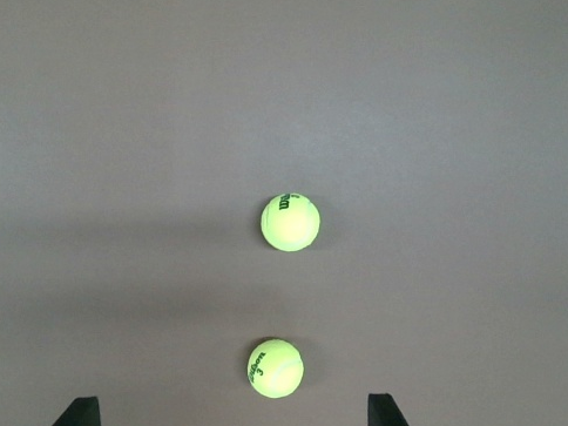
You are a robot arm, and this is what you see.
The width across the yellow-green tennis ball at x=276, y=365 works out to 0.07 m.
